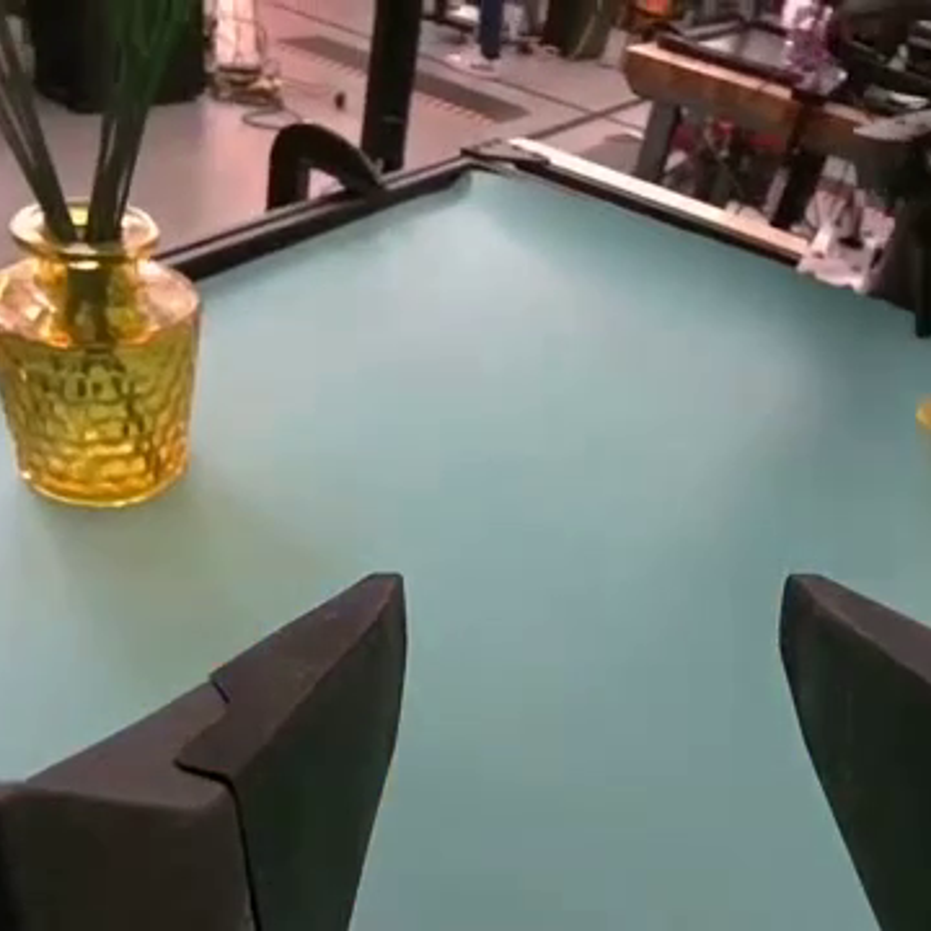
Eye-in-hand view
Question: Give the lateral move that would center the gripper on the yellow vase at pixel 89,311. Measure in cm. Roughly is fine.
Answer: left 16

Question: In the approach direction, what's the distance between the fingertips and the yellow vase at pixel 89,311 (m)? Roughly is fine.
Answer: 0.19

